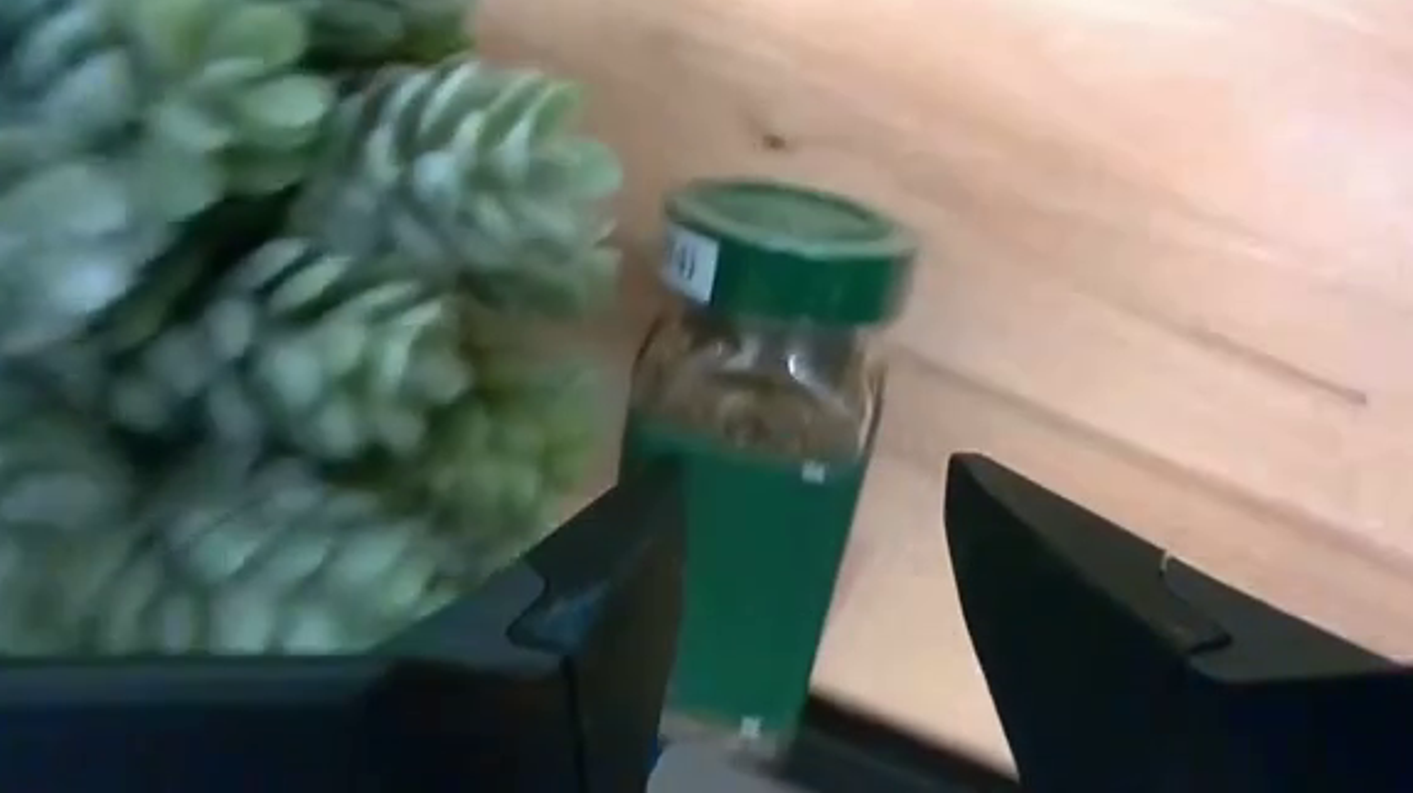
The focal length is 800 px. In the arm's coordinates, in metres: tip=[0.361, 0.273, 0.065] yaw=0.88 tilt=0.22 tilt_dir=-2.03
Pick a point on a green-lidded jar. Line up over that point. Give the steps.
Green-lidded jar: at (786, 262)
Going straight down, the gripper lands at: (845, 412)
Gap right in the image ≈ -0.010 m
Gap up in the image ≈ 0.024 m
Image right, in the arm's axes = (cos(yaw), sin(yaw)) = (cos(0.88), sin(0.88)) = (0.637, 0.771)
Image up, in the arm's axes = (-sin(yaw), cos(yaw)) = (-0.771, 0.637)
Move = gap right × image right + gap up × image up = -0.010 × (0.637, 0.771) + 0.024 × (-0.771, 0.637) = (-0.025, 0.008) m
New position = tip + move = (0.361, 0.273) + (-0.025, 0.008) = (0.336, 0.281) m
Distance to move = √((-0.025)² + 0.008²) = 0.026 m
Already lined up (within 0.02 m)? 0.026 ≥ 0.02, so no
